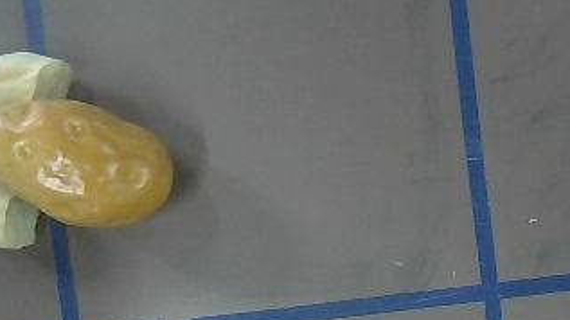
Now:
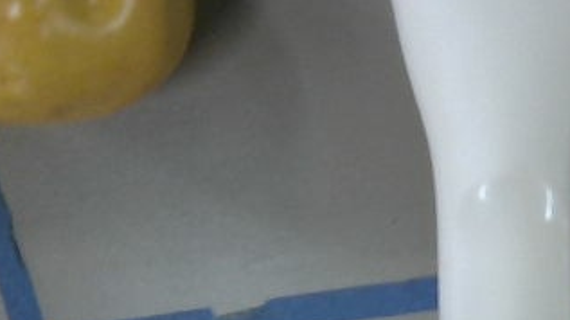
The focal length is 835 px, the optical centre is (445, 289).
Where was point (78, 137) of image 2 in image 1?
[111, 237]
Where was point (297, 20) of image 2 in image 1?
[217, 190]
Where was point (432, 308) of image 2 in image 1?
out of view
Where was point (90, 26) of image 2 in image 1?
[129, 186]
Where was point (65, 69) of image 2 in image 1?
[116, 203]
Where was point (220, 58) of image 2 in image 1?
[181, 205]
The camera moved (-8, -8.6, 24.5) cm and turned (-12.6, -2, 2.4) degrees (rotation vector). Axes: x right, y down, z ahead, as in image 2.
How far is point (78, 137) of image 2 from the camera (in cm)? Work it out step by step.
Match in image 1: (111, 237)
Lens distortion: small
Without the rotation = (111, 237) rotated by (12.6, 2, -2.4) degrees = (127, 63)
Disparity in y = 63 - 137 = -74 px
Pixels from centre = 63 - 289 = -226 px
Depth = (focal length · move down - pixels from centre · move ahead) / disparity = (835 · (-8.6) - (-226) · 24.5) / (-74) = (-7181 - (-5537)) / (-74) = -1644 / (-74) = 22.2 cm
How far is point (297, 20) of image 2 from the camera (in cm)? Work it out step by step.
Match in image 1: (217, 190)
Lens distortion: small
Without the rotation = (217, 190) rotated by (12.6, 2, -2.4) degrees = (229, 7)
Disparity in x = 229 - 297 = -68 px
Pixels from centre = 229 - 445 = -216 px
Depth = (focal length · move right - pixels from centre · move ahead) / disparity = (835 · (-8) - (-216) · 24.5) / (-68) = (-6680 - (-5292)) / (-68) = -1388 / (-68) = 20.4 cm
